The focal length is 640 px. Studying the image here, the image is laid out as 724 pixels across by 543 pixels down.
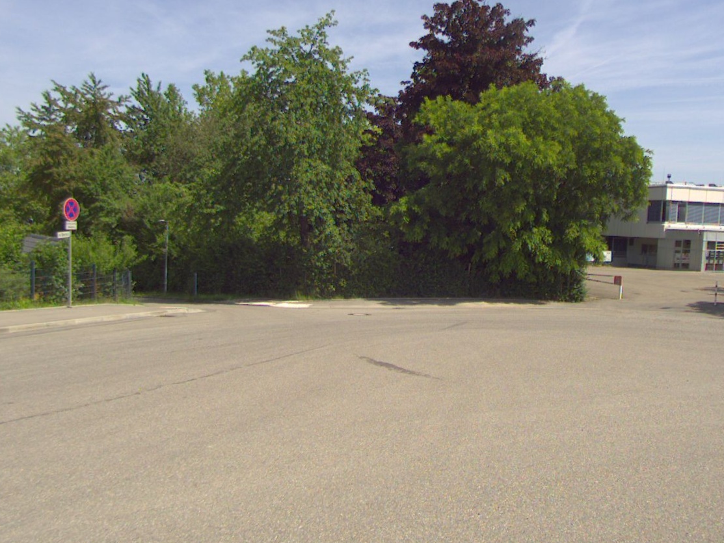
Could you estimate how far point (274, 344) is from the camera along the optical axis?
11.5 m

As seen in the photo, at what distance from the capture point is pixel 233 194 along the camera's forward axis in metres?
28.1

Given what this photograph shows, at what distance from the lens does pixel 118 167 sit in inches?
1733

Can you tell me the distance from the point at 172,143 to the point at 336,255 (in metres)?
22.1

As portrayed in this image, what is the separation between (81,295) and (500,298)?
16.0 meters

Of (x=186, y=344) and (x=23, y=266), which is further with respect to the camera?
(x=23, y=266)

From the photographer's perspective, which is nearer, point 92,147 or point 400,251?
point 400,251

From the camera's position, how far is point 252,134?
1056 inches

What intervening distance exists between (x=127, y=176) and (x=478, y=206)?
3064cm

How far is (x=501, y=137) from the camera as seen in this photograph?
2402cm

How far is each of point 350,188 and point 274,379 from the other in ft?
72.1

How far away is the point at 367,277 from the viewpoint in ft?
90.5

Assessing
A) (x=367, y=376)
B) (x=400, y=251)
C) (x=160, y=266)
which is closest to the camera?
(x=367, y=376)

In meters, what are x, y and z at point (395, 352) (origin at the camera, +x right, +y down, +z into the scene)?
(0.57, 1.31, 10.86)

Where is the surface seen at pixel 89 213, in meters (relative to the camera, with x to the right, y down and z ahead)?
(-18.19, -3.72, 42.61)

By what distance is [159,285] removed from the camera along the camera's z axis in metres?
38.3

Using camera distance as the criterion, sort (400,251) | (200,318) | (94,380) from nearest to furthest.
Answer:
(94,380) → (200,318) → (400,251)

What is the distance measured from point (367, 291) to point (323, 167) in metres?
5.42

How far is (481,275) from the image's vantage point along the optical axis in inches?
1132

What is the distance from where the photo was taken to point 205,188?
29.0m

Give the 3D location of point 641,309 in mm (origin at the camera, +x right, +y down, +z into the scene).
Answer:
(10237, 1333, 23554)

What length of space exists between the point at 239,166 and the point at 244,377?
20454mm
